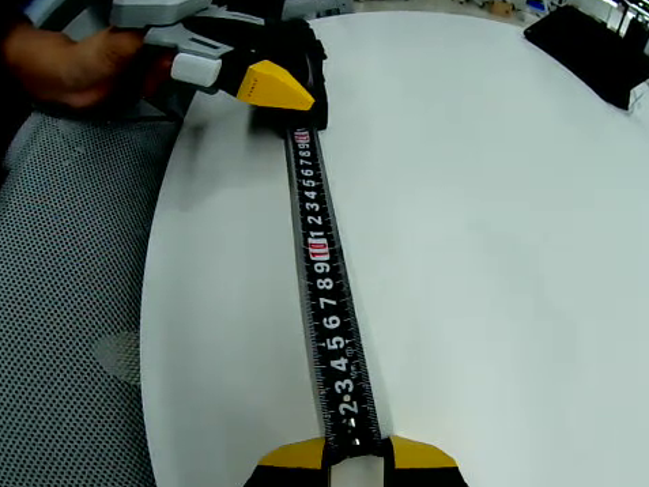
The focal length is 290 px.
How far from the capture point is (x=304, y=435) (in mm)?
117

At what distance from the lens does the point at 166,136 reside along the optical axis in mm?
267

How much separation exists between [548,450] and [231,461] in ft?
0.57

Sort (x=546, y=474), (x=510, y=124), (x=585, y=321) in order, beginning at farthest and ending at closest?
(x=510, y=124)
(x=585, y=321)
(x=546, y=474)

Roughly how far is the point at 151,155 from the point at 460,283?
0.30 m

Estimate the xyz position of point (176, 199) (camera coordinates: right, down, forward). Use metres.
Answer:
(-0.120, -0.040, 0.211)

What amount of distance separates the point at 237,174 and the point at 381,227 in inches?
4.59

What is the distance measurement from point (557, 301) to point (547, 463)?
96 millimetres

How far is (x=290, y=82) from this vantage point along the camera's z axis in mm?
173

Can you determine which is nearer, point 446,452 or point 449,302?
point 446,452

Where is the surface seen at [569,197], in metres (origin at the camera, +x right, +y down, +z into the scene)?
(0.179, -0.045, 0.157)

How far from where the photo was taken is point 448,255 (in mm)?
150

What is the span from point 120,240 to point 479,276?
0.27 m

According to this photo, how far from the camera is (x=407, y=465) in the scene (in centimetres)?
6.8

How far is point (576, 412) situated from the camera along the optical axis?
3.63 inches

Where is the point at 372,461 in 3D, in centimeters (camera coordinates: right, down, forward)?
(2.0, 10.1, 10.5)

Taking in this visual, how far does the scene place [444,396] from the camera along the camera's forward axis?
11.5cm

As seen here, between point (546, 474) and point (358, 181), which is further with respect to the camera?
point (358, 181)

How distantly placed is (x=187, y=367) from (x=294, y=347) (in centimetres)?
6.9

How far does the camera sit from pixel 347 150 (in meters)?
0.20

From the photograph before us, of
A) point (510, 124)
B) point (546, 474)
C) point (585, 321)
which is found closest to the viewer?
point (546, 474)

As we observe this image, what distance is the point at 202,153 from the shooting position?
23.4 cm

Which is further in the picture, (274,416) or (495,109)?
(495,109)
